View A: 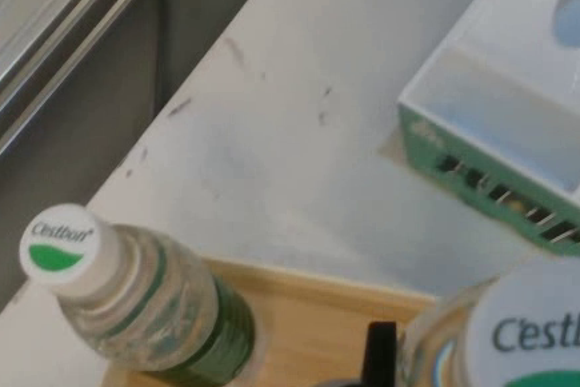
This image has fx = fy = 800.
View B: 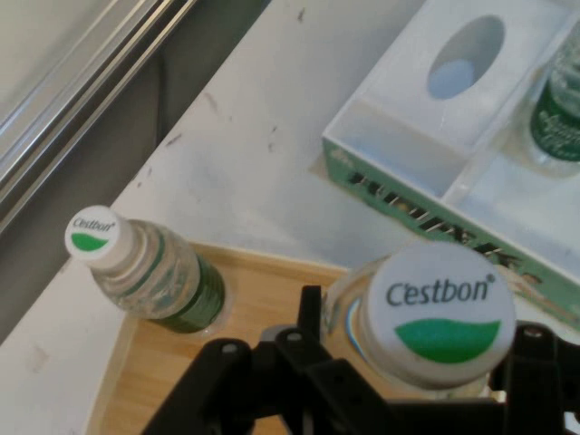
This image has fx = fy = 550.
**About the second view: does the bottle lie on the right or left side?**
Left

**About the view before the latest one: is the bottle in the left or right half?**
Left

